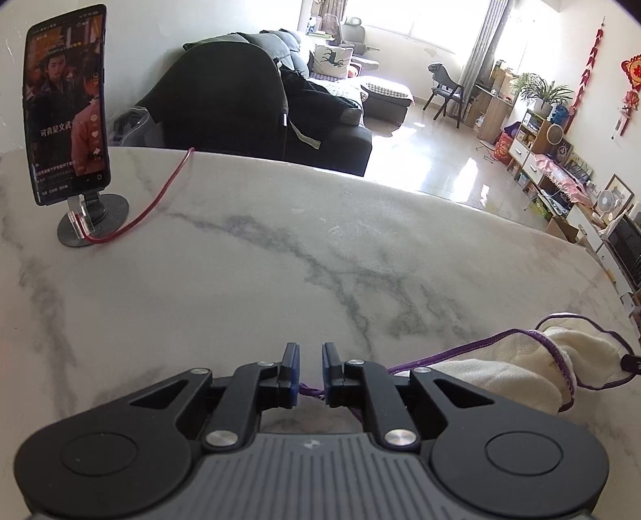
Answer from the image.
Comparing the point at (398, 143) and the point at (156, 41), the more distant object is the point at (398, 143).
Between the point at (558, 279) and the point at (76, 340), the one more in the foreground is the point at (76, 340).
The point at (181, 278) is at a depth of 21.2 cm.
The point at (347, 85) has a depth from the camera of 237.0 cm.
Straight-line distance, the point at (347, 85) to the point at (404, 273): 263.6 cm.
